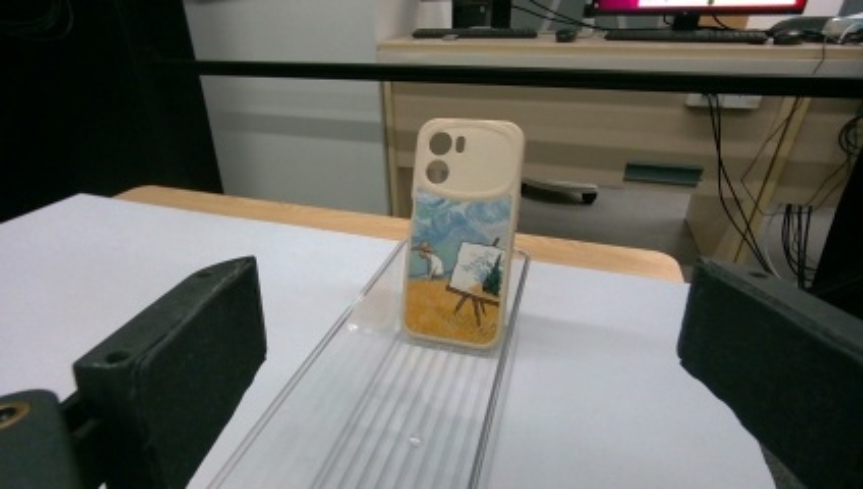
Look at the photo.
How wide is the phone case, for grasping purposes?
(A) 7.6 centimeters
(B) 3.6 centimeters
-> (A)
What is the true length of the phone case, not its size in pixels?
(A) 16.3 centimeters
(B) 53.5 centimeters
(C) 9.0 centimeters
(D) 29.6 centimeters
-> (A)
How far off is the tray at (379,416) from the phone case at (465,194)?
(A) 16.4 centimeters
(B) 3.6 centimeters
(C) 7.6 centimeters
-> (A)
Quick one: depth of the phone case?
(A) 32.6 centimeters
(B) 17.9 centimeters
-> (A)
